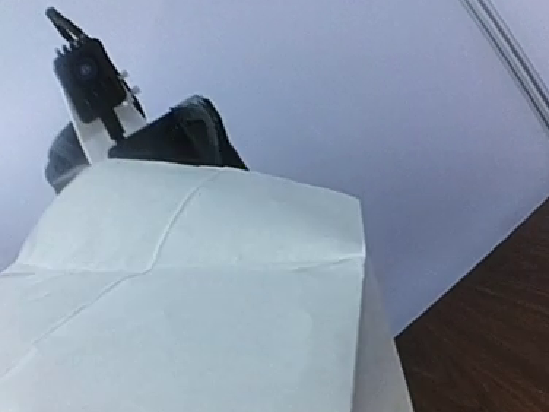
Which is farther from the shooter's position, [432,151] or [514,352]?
[432,151]

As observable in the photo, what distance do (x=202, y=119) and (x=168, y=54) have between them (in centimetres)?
48.5

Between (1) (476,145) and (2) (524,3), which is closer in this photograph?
(2) (524,3)

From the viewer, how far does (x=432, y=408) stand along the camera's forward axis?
50.0 centimetres

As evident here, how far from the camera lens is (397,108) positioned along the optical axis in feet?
2.457

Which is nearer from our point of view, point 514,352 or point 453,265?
point 514,352

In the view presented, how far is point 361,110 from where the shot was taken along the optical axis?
74.1cm

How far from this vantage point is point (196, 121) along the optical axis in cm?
27.5

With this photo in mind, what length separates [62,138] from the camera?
375mm

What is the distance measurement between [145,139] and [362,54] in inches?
20.59

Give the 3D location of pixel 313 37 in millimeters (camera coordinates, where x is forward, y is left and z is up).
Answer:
(727, -54, 257)

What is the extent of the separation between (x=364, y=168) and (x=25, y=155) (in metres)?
0.516

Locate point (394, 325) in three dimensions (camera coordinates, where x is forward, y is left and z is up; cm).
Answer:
(75.6, -19.0, -18.9)

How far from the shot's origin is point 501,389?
445 mm

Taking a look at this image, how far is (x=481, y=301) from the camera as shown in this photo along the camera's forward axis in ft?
2.023

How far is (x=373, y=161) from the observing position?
2.448 feet

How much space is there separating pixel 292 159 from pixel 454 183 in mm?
267
